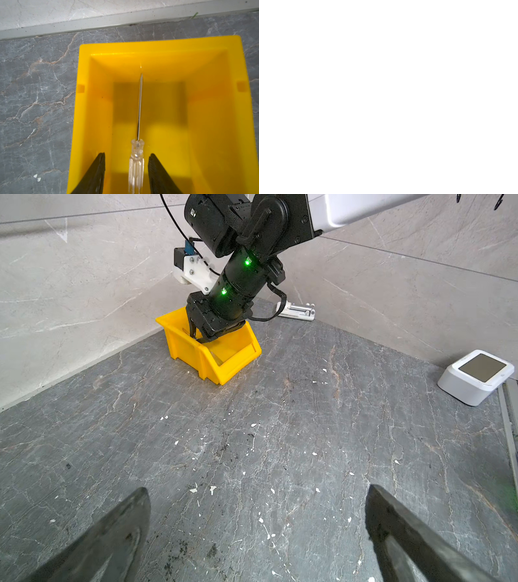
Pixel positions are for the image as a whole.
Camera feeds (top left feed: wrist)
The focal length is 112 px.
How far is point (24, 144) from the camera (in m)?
0.169
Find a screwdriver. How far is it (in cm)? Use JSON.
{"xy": [139, 115], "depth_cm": 14.9}
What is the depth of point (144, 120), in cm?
14.9
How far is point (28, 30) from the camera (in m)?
0.202
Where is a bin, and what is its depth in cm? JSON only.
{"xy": [164, 46], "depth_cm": 8.4}
